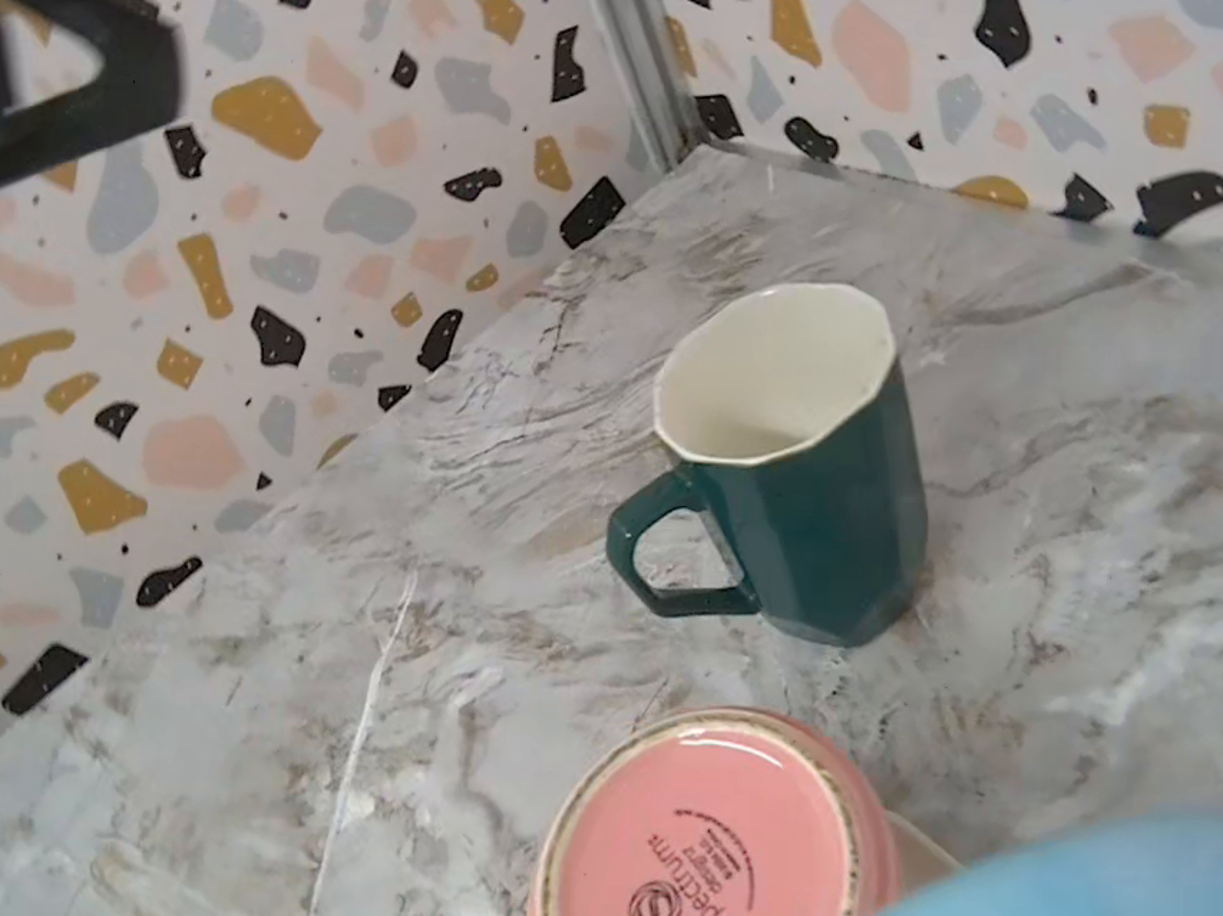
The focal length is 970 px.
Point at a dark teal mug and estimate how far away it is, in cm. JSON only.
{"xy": [749, 423], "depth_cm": 36.4}
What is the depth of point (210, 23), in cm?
56.3
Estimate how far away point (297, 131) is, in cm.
61.0
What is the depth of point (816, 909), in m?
0.20
